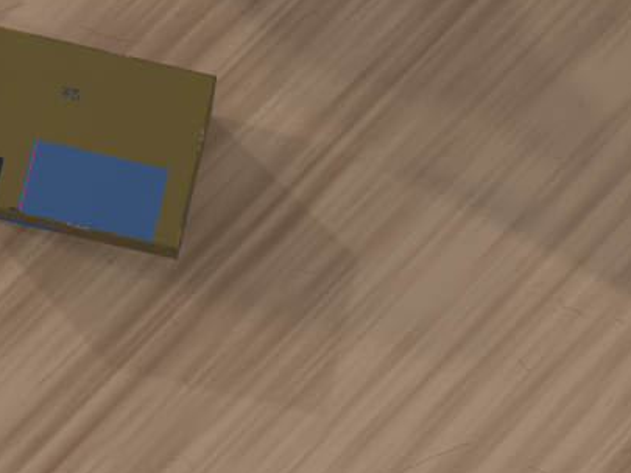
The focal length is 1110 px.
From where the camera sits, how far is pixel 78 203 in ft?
1.240

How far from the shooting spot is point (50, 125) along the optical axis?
1.242 feet

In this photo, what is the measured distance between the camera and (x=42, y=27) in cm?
45.7

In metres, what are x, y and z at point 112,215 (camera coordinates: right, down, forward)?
(-0.070, -0.007, 0.379)

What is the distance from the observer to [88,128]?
380 millimetres

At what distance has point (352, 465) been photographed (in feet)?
1.512

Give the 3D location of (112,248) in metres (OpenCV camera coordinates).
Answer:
(-0.084, 0.005, 0.455)

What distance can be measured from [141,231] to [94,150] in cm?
3.3

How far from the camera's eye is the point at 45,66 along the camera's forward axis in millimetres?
380

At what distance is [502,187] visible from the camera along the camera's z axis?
47.6 cm

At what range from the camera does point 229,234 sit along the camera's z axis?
461mm

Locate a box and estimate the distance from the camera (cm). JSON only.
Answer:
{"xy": [77, 140], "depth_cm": 37.9}
